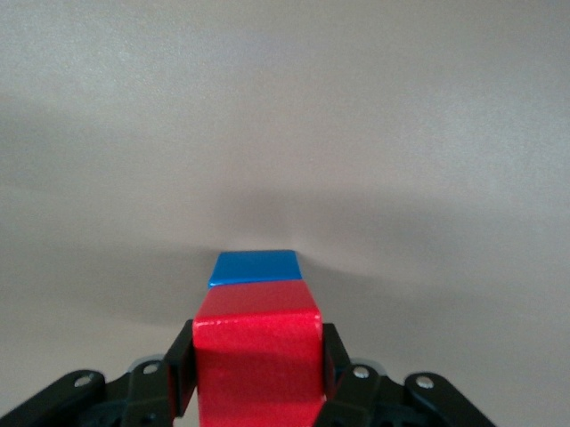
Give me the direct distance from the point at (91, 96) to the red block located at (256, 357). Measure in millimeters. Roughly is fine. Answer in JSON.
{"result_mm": 172}

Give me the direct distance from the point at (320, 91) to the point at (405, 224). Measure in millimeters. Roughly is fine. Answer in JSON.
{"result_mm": 101}

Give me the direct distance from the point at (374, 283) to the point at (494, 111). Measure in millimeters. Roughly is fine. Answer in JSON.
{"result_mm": 133}

